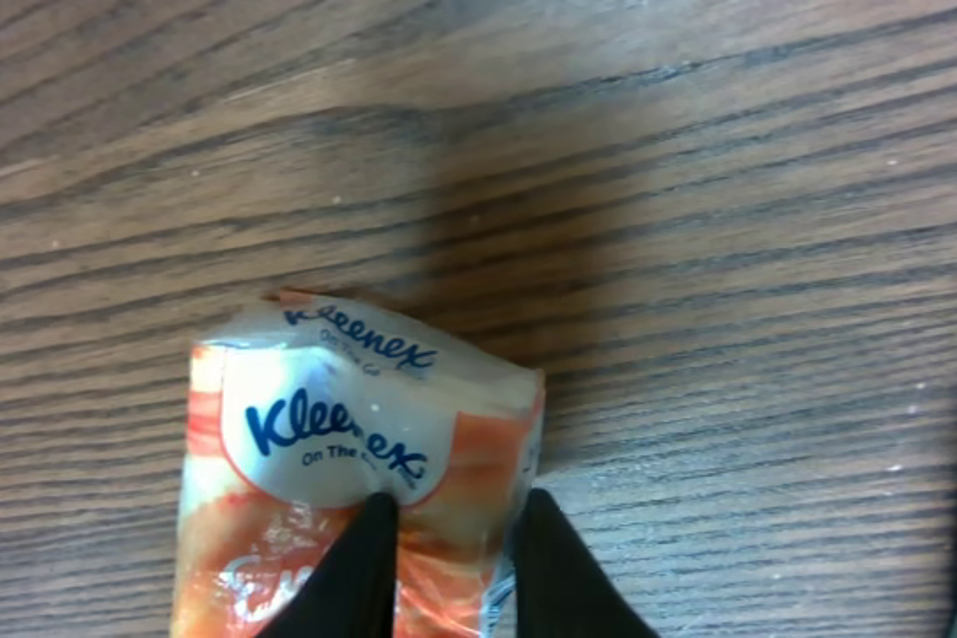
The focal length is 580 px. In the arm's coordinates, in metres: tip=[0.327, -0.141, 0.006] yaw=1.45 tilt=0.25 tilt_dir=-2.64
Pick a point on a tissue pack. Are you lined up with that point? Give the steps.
Tissue pack: at (353, 435)
Where the gripper would land: (442, 524)
Offset right in the picture ≈ -0.012 m
Offset up in the picture ≈ 0.019 m
Picture right, in the arm's axes = (cos(yaw), sin(yaw)) = (cos(1.45), sin(1.45)) = (0.121, 0.993)
Picture up, in the arm's axes = (-sin(yaw), cos(yaw)) = (-0.993, 0.121)
Move = offset right · picture right + offset up · picture up = -0.012 · (0.121, 0.993) + 0.019 · (-0.993, 0.121) = (-0.020, -0.010) m
Target = tip + move = (0.327, -0.141) + (-0.020, -0.010) = (0.307, -0.151) m
Length of the move = √((-0.020)² + (-0.010)²) = 0.022 m
Lined up (within 0.02 m)? 0.022 ≥ 0.02, so no
